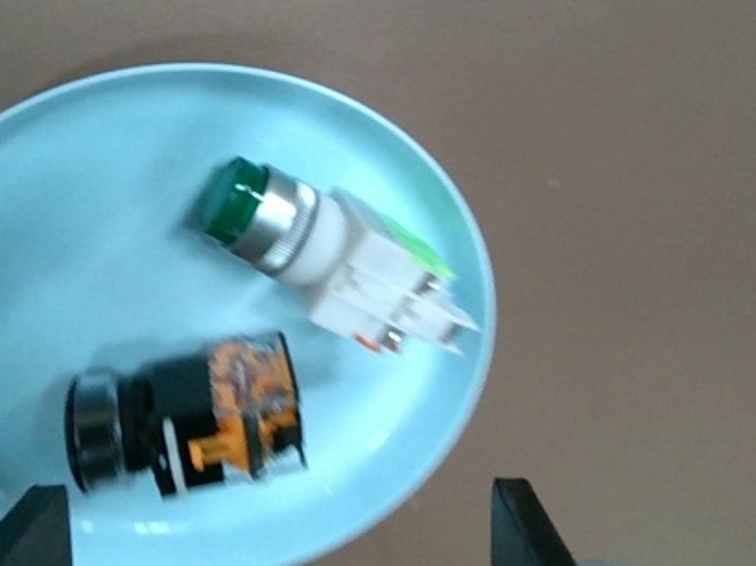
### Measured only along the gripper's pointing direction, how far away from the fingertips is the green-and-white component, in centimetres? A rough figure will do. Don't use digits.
Three centimetres.

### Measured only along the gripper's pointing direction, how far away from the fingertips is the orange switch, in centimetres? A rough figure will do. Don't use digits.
Four centimetres.

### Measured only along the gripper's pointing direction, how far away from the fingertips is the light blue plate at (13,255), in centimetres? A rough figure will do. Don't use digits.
Four centimetres.

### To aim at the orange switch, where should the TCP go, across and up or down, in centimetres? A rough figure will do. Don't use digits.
Three centimetres left; one centimetre up.

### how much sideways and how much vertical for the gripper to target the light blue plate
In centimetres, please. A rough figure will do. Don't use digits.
Eight centimetres left; five centimetres up.

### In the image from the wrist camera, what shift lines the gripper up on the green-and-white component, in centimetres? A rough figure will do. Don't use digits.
One centimetre right; five centimetres up.

